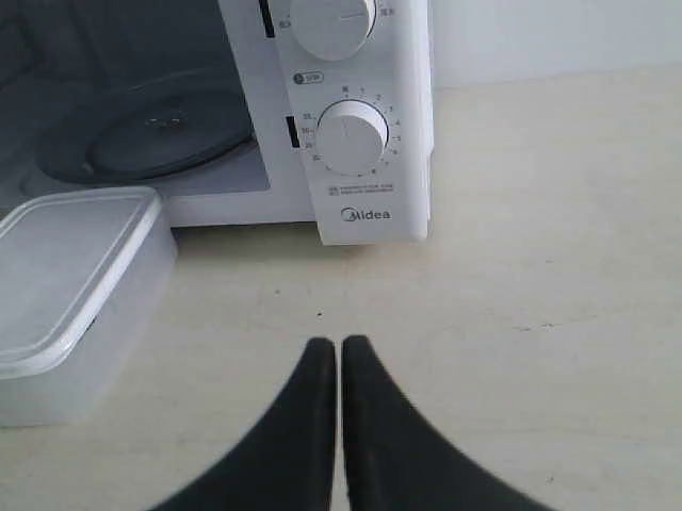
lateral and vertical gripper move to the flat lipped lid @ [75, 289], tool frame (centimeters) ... left 17.1, down 8.0
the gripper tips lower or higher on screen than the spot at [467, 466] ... higher
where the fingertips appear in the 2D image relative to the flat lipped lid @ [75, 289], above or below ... below
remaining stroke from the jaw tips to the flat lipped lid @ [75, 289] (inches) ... 8.3
